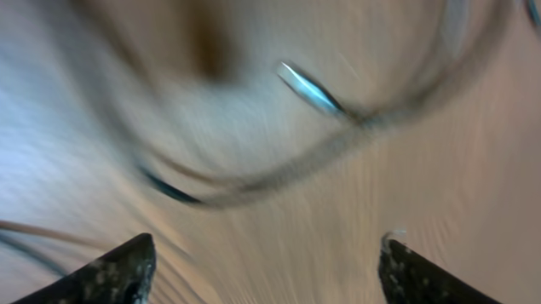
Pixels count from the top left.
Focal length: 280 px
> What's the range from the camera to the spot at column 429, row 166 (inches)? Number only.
9.4
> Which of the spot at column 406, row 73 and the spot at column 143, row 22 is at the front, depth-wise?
spot at column 143, row 22
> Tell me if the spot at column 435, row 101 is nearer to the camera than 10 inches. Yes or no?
Yes.
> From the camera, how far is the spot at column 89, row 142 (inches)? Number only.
5.2
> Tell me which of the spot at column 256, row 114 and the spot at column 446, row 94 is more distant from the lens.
spot at column 446, row 94
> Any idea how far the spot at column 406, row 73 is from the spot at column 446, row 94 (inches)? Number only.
1.8
